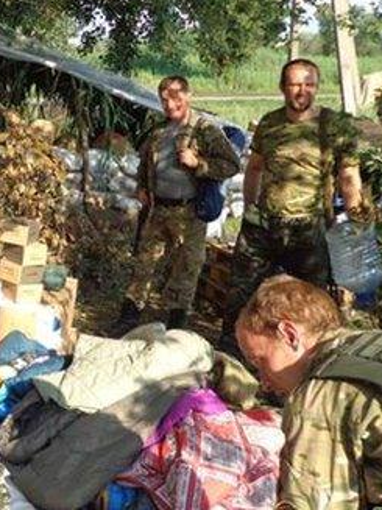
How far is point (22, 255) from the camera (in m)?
5.473
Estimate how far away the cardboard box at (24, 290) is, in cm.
543.8
